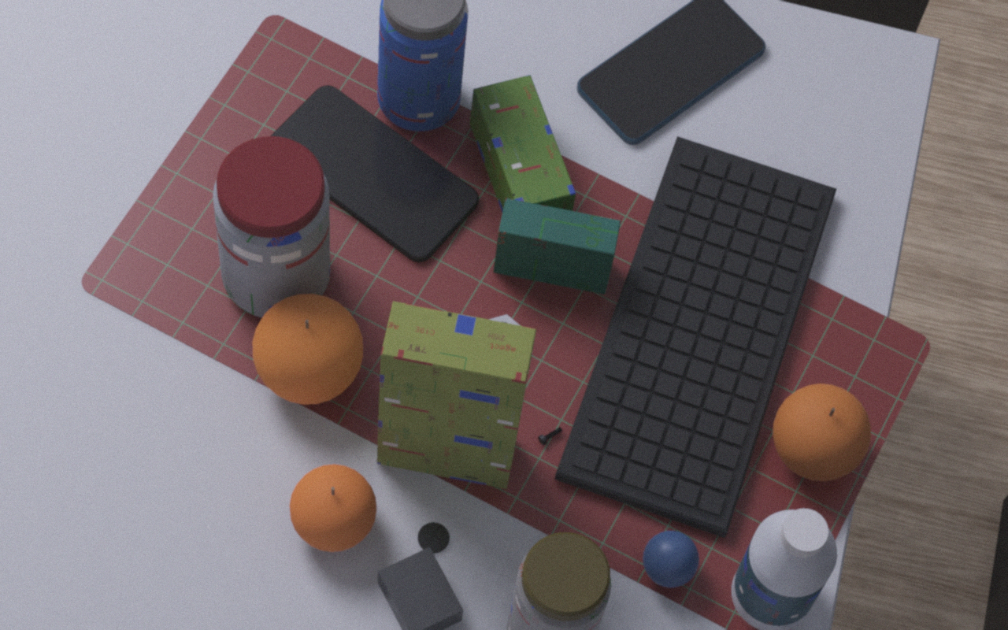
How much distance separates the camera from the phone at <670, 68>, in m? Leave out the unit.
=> 1.78
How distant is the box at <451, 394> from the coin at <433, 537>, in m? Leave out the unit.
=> 0.16
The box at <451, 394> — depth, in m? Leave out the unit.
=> 1.49
